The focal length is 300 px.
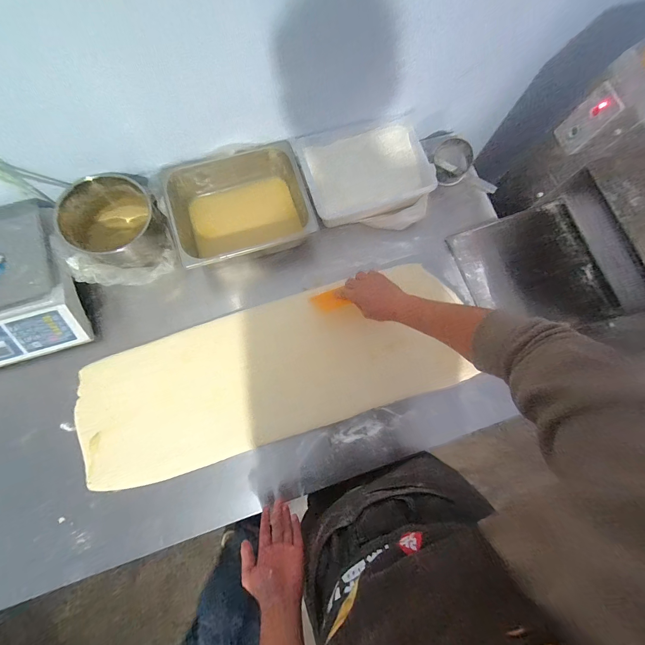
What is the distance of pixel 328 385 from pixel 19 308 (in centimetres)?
70.2

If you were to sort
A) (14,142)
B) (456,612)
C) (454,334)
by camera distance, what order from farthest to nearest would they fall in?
1. (14,142)
2. (454,334)
3. (456,612)

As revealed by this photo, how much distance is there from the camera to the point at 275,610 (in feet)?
1.58

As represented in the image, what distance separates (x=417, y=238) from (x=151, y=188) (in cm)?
67.8

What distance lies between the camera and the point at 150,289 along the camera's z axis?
0.77 m

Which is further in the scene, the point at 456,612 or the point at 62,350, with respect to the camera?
the point at 62,350

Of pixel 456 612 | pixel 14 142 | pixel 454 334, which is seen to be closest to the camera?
pixel 456 612

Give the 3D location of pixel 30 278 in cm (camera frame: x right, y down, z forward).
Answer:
(-62.8, -9.4, 64.0)

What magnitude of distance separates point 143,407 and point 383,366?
1.911ft

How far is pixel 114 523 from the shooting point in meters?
0.67

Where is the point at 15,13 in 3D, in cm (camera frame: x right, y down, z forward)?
(-53.6, -54.0, 52.0)

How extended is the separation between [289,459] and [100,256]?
0.64 meters

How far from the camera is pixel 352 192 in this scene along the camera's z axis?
802 millimetres

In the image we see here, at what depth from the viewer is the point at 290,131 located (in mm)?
750

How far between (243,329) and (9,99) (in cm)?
62.6

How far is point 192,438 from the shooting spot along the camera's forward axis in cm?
71.1

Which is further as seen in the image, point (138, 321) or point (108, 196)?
point (138, 321)

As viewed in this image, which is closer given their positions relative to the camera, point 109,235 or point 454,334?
point 454,334

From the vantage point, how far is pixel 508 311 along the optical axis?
3.529 feet

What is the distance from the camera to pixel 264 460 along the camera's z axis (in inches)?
27.95

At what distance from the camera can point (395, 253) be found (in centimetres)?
82.3

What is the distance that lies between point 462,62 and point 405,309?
39.47 inches

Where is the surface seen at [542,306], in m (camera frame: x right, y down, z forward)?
(0.720, -0.053, 0.976)
